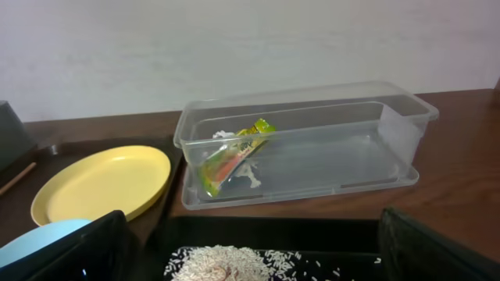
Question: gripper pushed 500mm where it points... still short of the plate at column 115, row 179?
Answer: no

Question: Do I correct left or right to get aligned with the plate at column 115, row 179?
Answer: left

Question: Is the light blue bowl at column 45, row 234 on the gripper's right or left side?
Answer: left

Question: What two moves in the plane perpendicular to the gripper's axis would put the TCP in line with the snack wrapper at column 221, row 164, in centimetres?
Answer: 3.6cm to the left and 9.8cm down

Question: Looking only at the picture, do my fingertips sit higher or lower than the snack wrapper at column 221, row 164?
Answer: lower

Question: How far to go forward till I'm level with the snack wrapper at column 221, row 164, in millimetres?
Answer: ~219mm

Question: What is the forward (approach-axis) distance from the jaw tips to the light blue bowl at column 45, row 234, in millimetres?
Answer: ~122mm

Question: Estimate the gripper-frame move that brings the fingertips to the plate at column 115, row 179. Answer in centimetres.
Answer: 21.1cm to the left, 15.3cm down and 26.3cm forward

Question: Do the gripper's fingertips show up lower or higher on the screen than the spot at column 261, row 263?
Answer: higher

